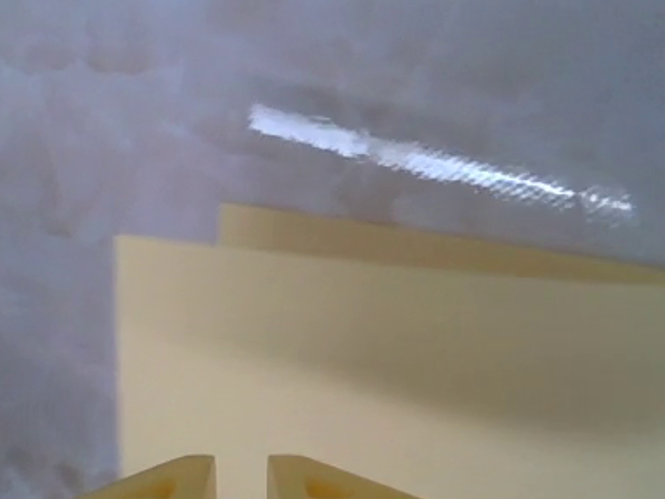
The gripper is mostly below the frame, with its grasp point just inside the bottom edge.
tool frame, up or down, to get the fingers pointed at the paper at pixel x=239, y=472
down
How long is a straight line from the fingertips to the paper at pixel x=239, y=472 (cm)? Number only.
6.7
